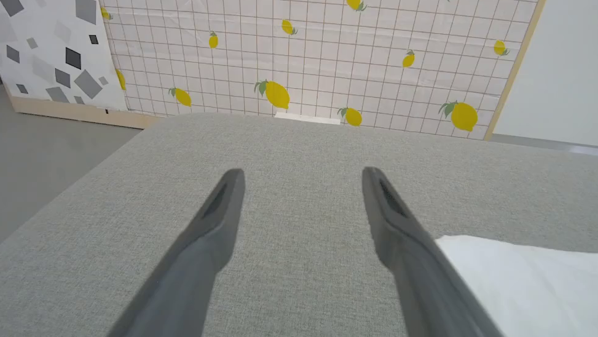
Prompt: Tell me how far into the scene point [173, 100] sits, measured from the camera. A rough figure will do. Write numbers in words.
Response: forty-three inches

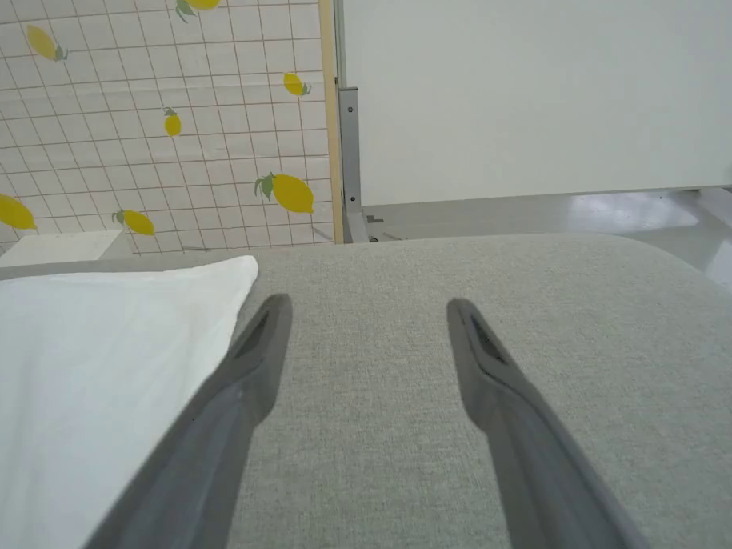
Prompt: Tell me how far into the scene point [376, 50] sits, measured from the camera. A rough figure will do. Write numbers in words.
Response: thirty-two inches

